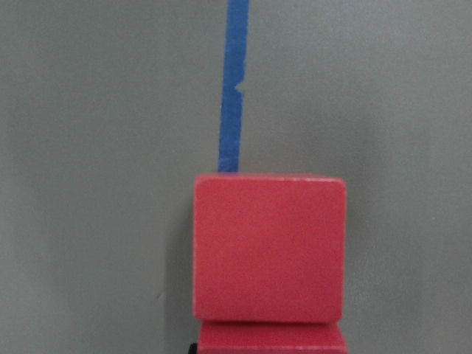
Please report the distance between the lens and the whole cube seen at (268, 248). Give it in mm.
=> 115
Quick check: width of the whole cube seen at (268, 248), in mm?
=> 51
